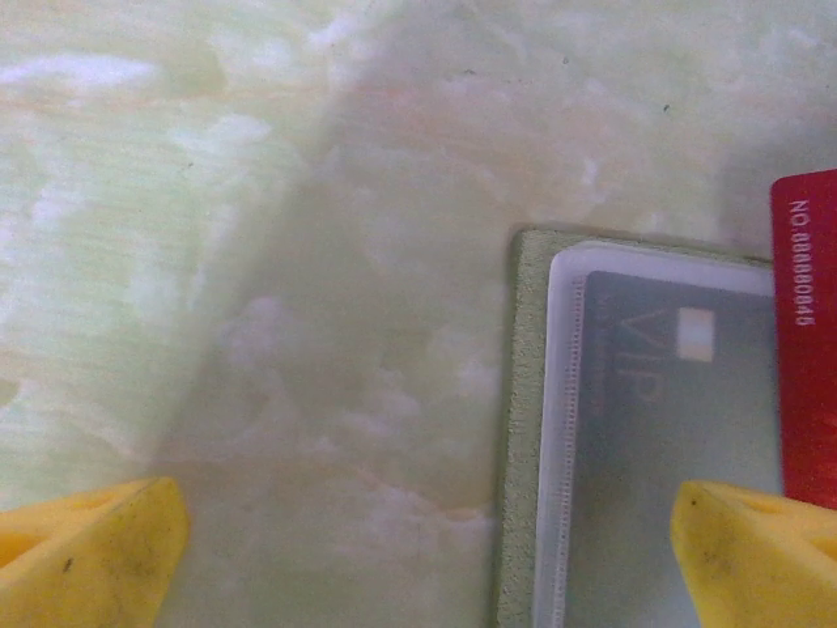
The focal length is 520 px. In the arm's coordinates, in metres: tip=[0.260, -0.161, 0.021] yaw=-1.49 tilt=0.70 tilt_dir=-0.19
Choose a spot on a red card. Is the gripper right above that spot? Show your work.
Red card: pixel (803, 199)
Where the gripper would land: (413, 467)
Offset right in the image: about 0.084 m
Offset up in the image: about 0.059 m
Image right, in the arm's axes = (cos(yaw), sin(yaw)) = (cos(-1.49), sin(-1.49)) = (0.081, -0.997)
Image up, in the arm's axes = (-sin(yaw), cos(yaw)) = (0.997, 0.081)
Move = offset right * image right + offset up * image up = 0.084 * (0.081, -0.997) + 0.059 * (0.997, 0.081) = (0.066, -0.079) m
Target = tip + move = (0.260, -0.161) + (0.066, -0.079) = (0.326, -0.240) m
Distance to move = sqrt(0.066^2 + (-0.079)^2) = 0.103 m
Lined up (within 0.02 m)? 0.103 >= 0.02, so no
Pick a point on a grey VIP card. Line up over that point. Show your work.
Grey VIP card: pixel (678, 356)
Where the gripper would land: (413, 467)
Offset right in the image: about 0.059 m
Offset up in the image: about 0.024 m
Image right, in the arm's axes = (cos(yaw), sin(yaw)) = (cos(-1.49), sin(-1.49)) = (0.081, -0.997)
Image up, in the arm's axes = (-sin(yaw), cos(yaw)) = (0.997, 0.081)
Move = offset right * image right + offset up * image up = 0.059 * (0.081, -0.997) + 0.024 * (0.997, 0.081) = (0.029, -0.057) m
Target = tip + move = (0.260, -0.161) + (0.029, -0.057) = (0.289, -0.218) m
Distance to move = sqrt(0.029^2 + (-0.057)^2) = 0.064 m
Already lined up (within 0.02 m)? 0.064 >= 0.02, so no
